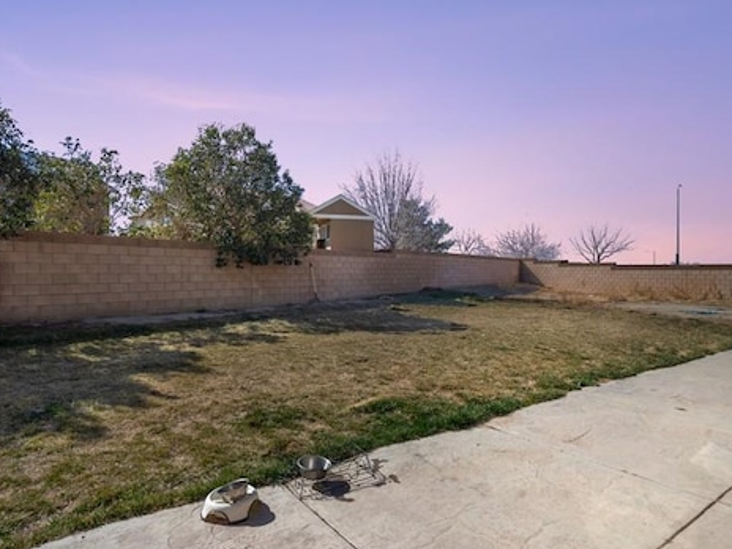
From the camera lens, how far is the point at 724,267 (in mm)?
18755

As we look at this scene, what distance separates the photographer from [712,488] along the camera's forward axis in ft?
8.97

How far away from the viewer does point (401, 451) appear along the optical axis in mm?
3308

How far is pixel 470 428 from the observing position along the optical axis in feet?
12.5

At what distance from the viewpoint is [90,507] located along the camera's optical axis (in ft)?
8.27

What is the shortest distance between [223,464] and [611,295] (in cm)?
2251

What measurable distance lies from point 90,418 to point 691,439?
15.9ft

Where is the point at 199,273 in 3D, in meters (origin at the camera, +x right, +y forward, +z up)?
(-4.14, 11.72, 0.02)

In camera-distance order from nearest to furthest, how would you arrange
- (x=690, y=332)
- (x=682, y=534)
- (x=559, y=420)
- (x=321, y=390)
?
(x=682, y=534)
(x=559, y=420)
(x=321, y=390)
(x=690, y=332)

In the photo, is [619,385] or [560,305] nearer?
[619,385]

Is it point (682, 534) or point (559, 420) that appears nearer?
point (682, 534)

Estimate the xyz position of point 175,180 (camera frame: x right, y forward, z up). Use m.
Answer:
(-4.78, 11.85, 2.37)

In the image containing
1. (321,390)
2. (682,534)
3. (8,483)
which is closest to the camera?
(682,534)

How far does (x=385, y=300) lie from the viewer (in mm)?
16268

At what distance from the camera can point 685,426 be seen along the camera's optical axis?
3.82 m

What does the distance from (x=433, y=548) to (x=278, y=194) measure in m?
11.4

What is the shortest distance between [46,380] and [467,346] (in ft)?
19.0

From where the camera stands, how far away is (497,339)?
8.39 meters

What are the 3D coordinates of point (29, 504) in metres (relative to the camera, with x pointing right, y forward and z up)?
(-1.81, 2.56, -1.23)

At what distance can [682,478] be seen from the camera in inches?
113

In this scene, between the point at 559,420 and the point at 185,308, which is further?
the point at 185,308

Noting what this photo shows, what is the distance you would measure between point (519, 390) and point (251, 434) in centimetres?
286

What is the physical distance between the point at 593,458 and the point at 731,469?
0.85 metres
